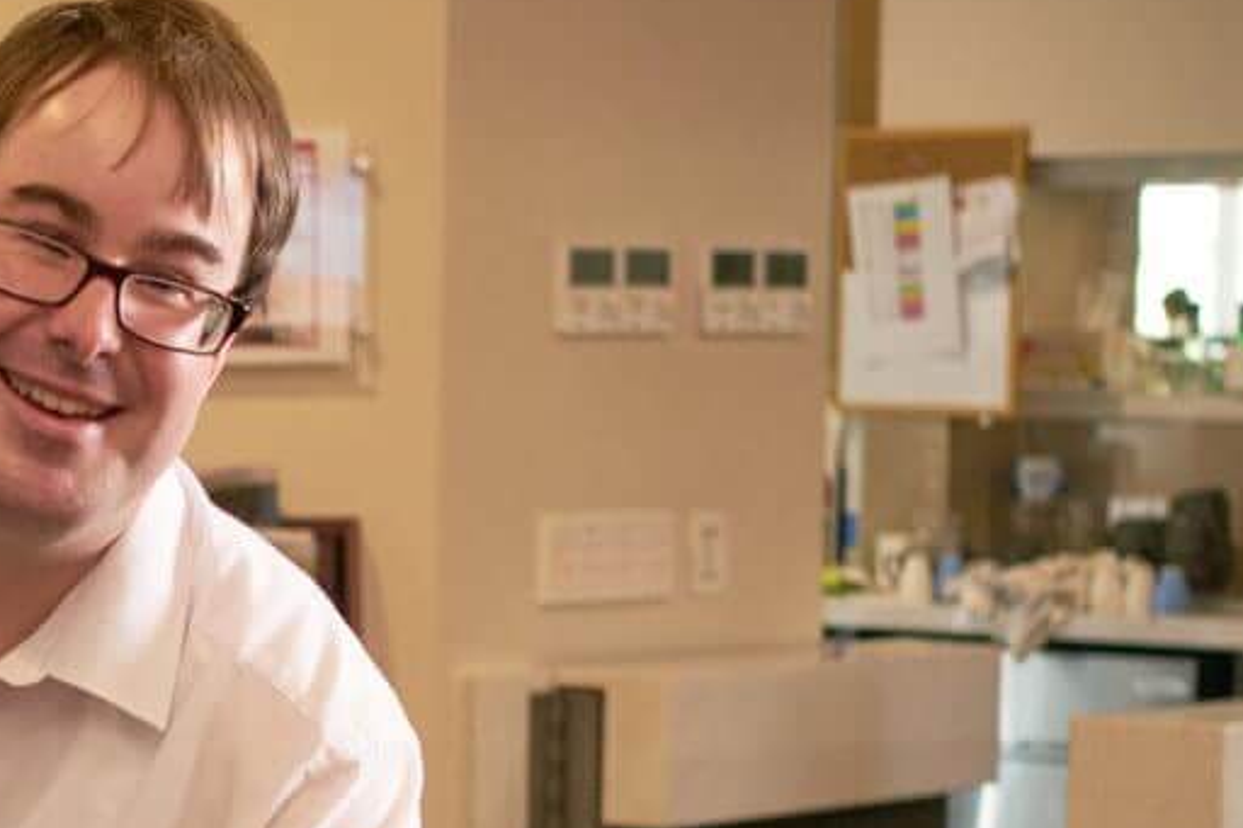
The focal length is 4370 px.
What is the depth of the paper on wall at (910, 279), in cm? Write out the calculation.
Edge pixels: (903, 180), (903, 356)
Physical size: about 35.4 cm
Size in pixels = 356 - 180 = 176 px
Distance from the camera = focal length * physical size / size in pixels = 4370 * 35.4 / 176 = 879.0 cm
